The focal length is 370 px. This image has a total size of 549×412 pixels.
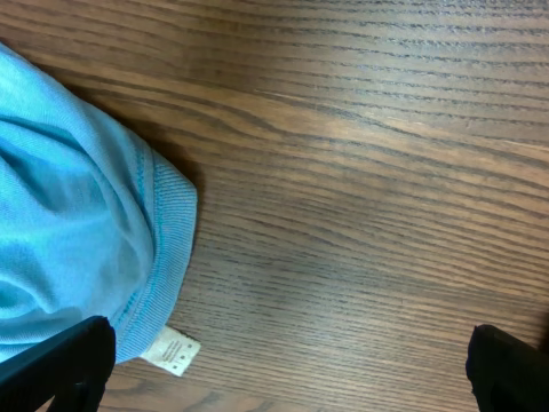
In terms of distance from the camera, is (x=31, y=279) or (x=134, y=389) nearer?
(x=31, y=279)

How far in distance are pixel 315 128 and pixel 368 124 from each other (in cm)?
2.3

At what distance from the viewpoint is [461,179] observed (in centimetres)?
16.3

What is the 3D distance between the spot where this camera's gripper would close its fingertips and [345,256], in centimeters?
9.0

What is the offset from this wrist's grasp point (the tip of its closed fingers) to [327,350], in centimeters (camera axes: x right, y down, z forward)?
(2.5, 4.3, 10.2)

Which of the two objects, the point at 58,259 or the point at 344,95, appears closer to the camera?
the point at 344,95

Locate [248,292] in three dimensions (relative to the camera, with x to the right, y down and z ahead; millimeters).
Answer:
(-13, 44, 189)

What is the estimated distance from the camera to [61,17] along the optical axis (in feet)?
0.507

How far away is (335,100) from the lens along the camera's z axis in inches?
6.17

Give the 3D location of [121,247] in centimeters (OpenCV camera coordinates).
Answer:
(-7.3, 2.0, 18.1)

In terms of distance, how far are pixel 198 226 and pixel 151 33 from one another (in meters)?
0.085

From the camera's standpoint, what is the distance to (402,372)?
0.652ft

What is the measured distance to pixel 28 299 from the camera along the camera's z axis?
192 mm

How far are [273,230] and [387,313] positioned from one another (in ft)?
0.239

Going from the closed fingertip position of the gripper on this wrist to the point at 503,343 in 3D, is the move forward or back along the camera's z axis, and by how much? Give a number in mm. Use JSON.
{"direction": "back", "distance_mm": 17}

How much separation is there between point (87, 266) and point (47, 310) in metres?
0.034

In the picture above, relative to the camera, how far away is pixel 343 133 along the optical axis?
0.161m

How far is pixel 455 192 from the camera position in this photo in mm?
165

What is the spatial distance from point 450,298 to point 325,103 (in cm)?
11.5

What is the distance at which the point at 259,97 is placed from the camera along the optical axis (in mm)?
159

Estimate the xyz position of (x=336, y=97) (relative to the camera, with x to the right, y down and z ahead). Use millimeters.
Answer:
(27, -46, 156)

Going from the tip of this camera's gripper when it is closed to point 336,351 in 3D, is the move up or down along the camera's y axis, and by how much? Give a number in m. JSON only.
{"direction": "down", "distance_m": 0.044}

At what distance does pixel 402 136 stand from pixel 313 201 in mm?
48

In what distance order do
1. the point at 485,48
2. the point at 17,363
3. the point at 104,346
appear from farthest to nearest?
the point at 485,48, the point at 104,346, the point at 17,363

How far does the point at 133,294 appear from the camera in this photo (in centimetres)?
18.9

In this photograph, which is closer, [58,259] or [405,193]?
[405,193]

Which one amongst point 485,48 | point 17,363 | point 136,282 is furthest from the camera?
point 136,282
